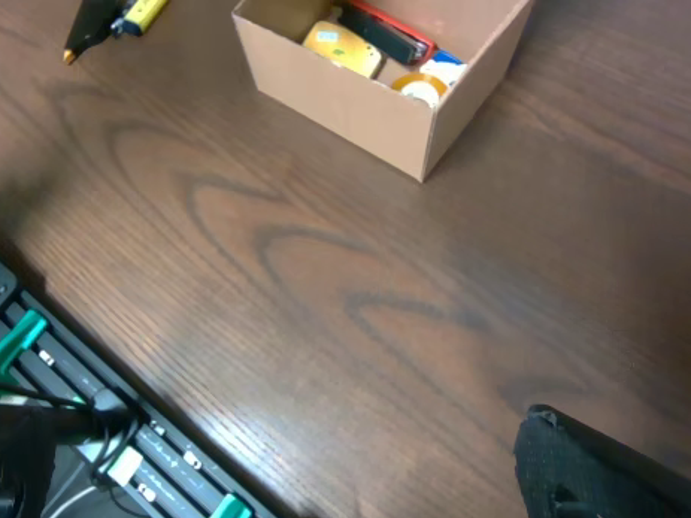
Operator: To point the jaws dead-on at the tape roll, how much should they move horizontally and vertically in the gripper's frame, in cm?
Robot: 12.8 cm to the right and 4.0 cm up, roughly.
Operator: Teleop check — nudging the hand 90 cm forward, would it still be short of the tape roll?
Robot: No
